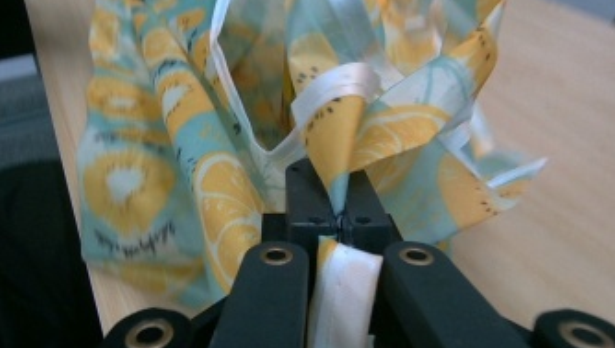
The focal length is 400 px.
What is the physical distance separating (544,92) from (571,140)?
0.219 feet

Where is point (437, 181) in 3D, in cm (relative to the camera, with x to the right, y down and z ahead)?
(4.4, 0.2, 13.9)

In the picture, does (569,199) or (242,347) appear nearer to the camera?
(242,347)

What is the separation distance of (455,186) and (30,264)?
0.926 ft

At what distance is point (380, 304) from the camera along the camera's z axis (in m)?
0.075

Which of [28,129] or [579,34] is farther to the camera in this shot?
[28,129]

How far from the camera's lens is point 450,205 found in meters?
0.143

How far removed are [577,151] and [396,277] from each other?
298 mm

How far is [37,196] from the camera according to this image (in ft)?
1.005

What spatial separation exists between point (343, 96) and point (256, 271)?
4.7 cm

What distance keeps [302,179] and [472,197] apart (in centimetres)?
7.3

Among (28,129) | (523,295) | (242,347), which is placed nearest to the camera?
(242,347)

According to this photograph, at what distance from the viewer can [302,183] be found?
0.323 feet

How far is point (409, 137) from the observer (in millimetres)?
107

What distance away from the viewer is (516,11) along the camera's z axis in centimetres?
49.8

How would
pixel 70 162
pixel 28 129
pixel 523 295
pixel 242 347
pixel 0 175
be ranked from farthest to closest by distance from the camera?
1. pixel 28 129
2. pixel 0 175
3. pixel 70 162
4. pixel 523 295
5. pixel 242 347

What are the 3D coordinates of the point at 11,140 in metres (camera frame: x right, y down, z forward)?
(-0.880, -0.098, 1.137)

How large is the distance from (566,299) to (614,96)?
0.809 feet

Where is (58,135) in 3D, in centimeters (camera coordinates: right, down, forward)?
(-17.1, -2.6, 26.3)

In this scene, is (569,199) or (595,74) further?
(595,74)

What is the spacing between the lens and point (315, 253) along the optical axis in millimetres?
83

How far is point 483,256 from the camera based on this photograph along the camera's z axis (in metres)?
0.224

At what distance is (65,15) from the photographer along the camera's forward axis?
0.398m
